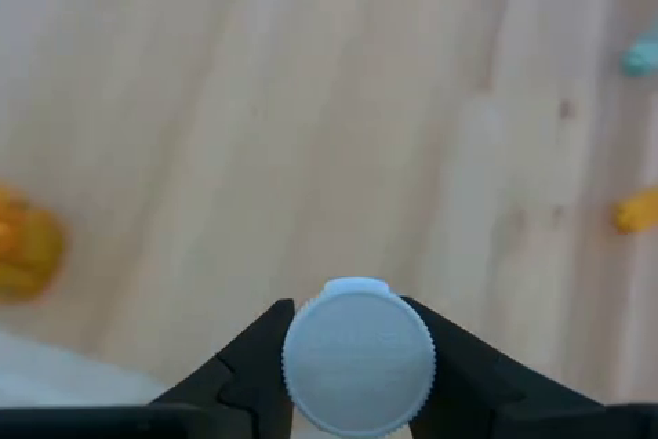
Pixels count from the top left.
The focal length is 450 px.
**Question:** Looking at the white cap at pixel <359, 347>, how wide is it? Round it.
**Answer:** 1 in

